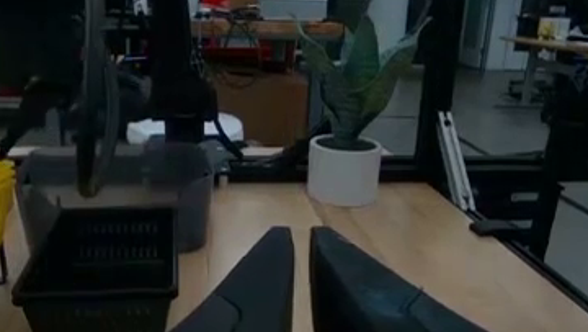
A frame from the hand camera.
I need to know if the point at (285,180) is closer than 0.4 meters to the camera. no
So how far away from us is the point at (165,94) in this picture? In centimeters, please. 67.1 centimeters
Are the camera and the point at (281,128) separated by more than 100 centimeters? yes
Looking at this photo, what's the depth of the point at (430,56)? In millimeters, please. 735 millimeters
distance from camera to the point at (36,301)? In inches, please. 13.9 inches
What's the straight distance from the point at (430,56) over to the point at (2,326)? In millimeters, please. 600 millimeters
